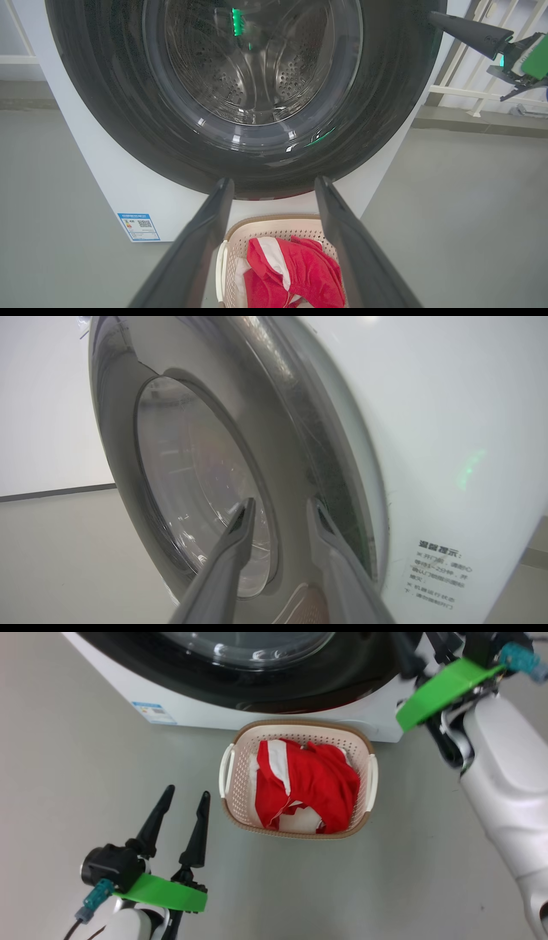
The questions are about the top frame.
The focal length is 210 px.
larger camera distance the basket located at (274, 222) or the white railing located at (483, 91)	white railing
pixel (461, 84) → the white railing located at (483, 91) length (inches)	6.6
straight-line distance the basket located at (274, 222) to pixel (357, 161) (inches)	9.0
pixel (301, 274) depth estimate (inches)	17.2
